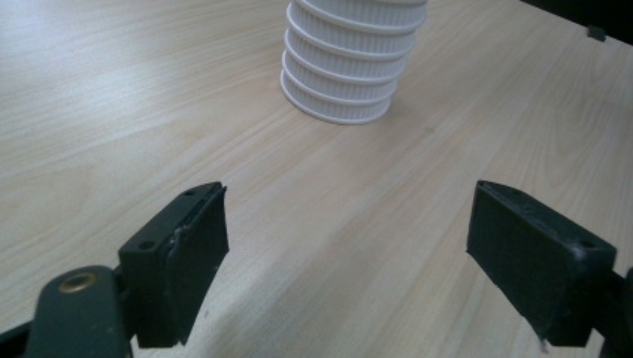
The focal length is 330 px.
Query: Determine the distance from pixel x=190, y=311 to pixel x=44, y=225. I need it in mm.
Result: 103mm.
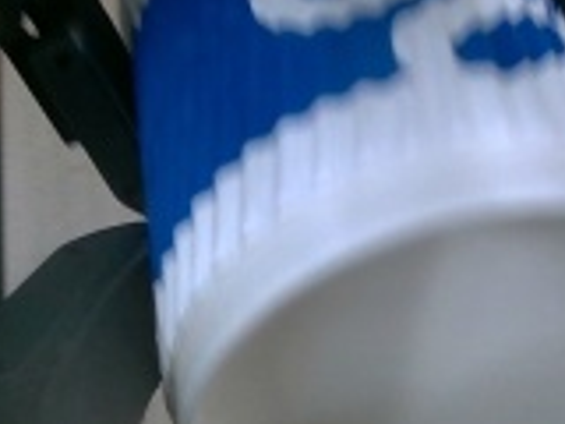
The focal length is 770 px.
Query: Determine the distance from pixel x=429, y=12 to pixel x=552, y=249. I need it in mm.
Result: 29mm.
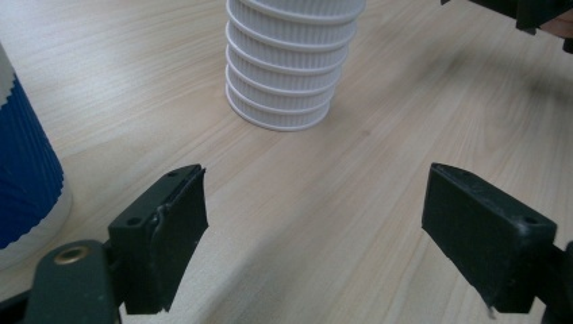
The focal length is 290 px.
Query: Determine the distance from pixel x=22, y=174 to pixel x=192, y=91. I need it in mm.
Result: 123mm.
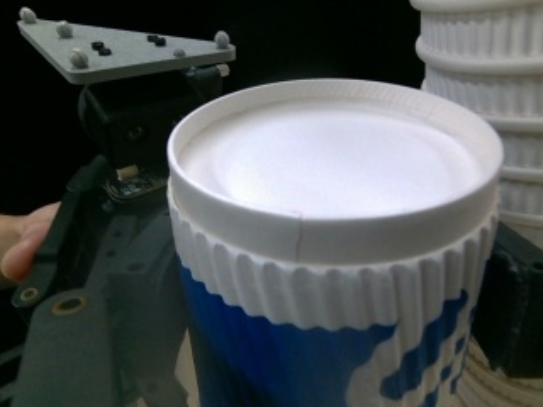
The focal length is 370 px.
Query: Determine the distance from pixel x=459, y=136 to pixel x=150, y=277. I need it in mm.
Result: 64mm.
